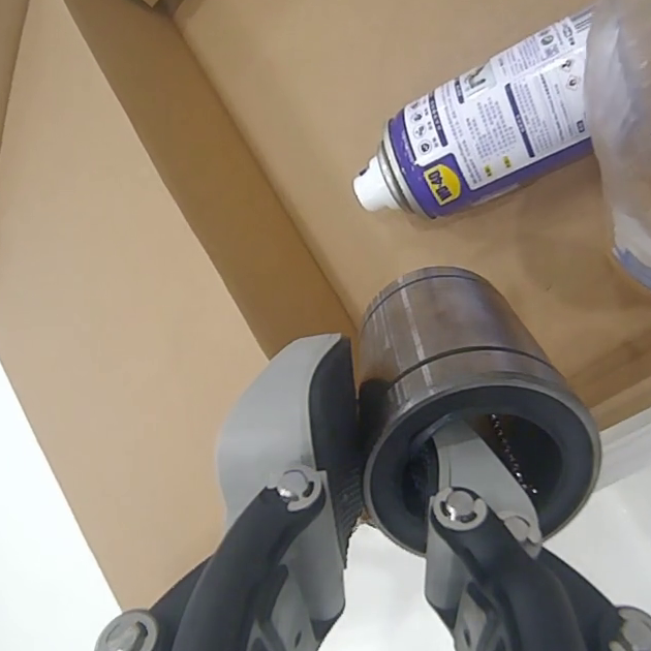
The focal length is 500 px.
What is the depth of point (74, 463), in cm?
34.6
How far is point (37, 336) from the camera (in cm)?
33.5
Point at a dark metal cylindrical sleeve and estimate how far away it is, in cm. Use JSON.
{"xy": [465, 389], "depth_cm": 9.7}
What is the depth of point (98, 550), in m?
0.354
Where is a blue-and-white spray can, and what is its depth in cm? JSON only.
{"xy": [483, 132], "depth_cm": 17.0}
